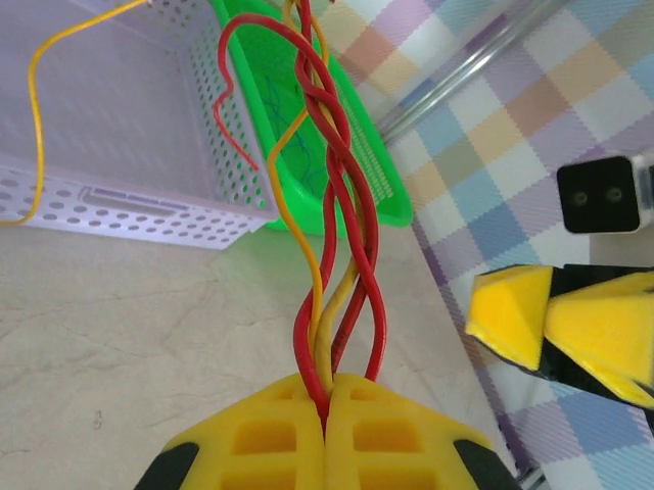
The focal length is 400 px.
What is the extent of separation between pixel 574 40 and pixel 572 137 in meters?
0.184

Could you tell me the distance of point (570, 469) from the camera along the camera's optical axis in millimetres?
639

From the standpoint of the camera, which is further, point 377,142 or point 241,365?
point 377,142

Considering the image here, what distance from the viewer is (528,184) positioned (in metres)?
0.747

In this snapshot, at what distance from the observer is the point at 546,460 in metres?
0.662

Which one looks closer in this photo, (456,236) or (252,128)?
(252,128)

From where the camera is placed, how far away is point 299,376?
88 mm

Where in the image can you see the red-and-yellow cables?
[328, 204]

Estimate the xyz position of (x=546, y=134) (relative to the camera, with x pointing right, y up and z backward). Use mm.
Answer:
(417, 208, -738)

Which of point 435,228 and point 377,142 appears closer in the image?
point 377,142

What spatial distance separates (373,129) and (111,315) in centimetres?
46.9

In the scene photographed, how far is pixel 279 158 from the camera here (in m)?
0.395

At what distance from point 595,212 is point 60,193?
0.325m

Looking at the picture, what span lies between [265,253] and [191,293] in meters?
0.115

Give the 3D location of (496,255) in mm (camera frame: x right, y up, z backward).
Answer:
(335, -18, -767)

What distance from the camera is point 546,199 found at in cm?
72.2

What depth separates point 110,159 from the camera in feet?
1.214

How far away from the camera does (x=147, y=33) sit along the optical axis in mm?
499
